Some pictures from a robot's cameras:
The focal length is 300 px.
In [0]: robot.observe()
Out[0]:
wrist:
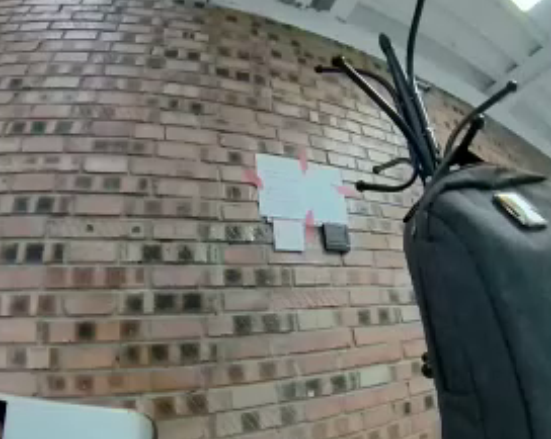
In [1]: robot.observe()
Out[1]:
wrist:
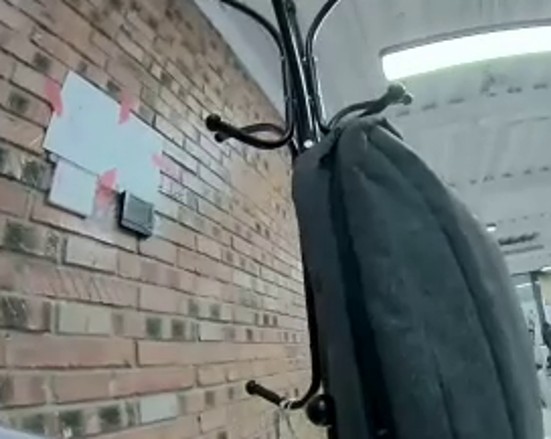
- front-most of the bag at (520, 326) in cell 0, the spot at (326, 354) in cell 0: The bag at (520, 326) in cell 0.
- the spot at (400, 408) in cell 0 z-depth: 76.1 cm.
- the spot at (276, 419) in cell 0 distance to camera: 64.0 cm.
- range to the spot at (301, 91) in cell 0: 115.1 cm.
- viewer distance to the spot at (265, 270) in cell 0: 80.2 cm.
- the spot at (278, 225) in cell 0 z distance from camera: 87.3 cm.
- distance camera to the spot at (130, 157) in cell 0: 80.6 cm.
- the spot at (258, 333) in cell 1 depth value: 99.9 cm.
